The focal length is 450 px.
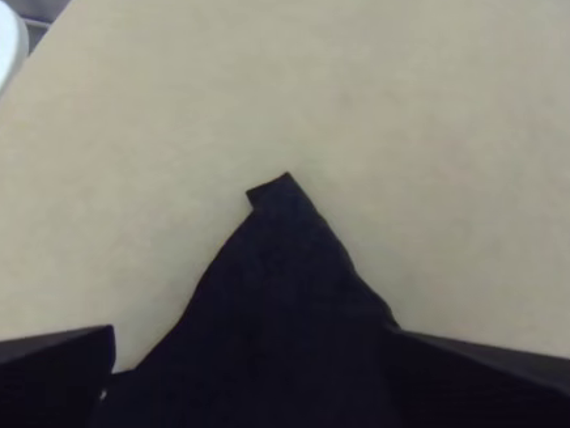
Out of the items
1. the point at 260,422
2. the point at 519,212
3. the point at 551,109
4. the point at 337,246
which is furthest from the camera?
the point at 551,109

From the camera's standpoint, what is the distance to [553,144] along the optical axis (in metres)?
0.233

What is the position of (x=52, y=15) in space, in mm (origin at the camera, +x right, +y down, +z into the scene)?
(-359, -319, 595)

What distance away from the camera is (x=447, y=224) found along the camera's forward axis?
21.0cm

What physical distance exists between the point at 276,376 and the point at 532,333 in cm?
13.4

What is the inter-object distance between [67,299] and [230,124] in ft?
0.358

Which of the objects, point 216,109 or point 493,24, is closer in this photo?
point 216,109

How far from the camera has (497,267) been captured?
20.8cm

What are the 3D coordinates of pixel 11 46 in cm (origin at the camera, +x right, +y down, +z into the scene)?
(-15.3, -9.7, 20.9)

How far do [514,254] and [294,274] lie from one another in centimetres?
11.6

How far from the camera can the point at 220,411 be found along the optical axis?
6.73 inches

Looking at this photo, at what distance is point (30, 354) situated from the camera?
6.5cm

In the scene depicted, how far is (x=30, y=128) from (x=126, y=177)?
5.9 centimetres

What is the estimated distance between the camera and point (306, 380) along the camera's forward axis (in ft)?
0.588

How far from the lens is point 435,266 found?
0.667 ft

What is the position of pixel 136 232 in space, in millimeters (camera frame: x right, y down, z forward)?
(-64, 8, 189)

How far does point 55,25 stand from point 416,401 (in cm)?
24.6

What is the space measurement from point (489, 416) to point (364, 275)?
133mm

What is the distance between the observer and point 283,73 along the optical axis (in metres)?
0.219

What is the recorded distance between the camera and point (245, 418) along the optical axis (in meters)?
0.172

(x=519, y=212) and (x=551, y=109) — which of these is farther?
(x=551, y=109)

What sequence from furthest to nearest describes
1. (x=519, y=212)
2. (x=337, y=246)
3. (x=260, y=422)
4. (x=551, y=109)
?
(x=551, y=109) > (x=519, y=212) > (x=337, y=246) > (x=260, y=422)
